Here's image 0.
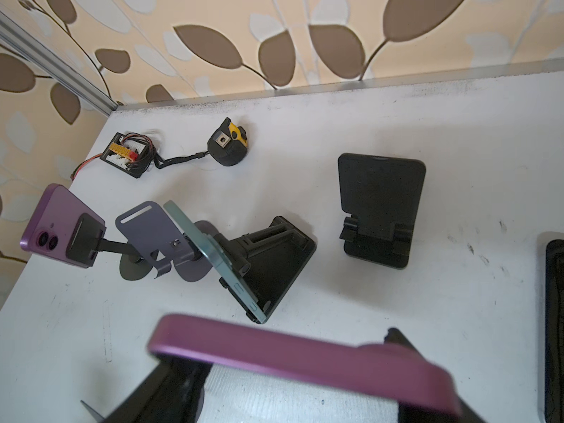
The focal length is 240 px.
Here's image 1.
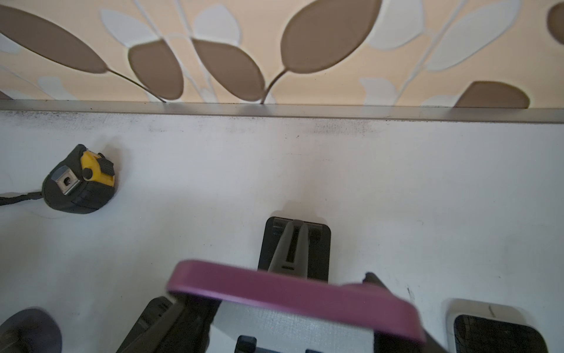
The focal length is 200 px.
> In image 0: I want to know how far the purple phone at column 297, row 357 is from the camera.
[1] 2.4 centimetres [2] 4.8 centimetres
2
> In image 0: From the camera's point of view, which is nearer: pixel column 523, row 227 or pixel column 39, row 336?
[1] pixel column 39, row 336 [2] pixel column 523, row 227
2
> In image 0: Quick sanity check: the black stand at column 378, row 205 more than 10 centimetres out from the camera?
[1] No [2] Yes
2
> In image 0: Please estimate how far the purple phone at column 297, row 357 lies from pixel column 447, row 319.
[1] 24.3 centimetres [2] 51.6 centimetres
1
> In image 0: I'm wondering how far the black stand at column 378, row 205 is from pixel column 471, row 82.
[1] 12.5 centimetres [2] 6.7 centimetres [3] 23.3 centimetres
3
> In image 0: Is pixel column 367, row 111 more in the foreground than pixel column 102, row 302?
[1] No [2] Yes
2
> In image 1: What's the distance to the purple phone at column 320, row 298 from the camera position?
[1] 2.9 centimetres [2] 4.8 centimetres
2
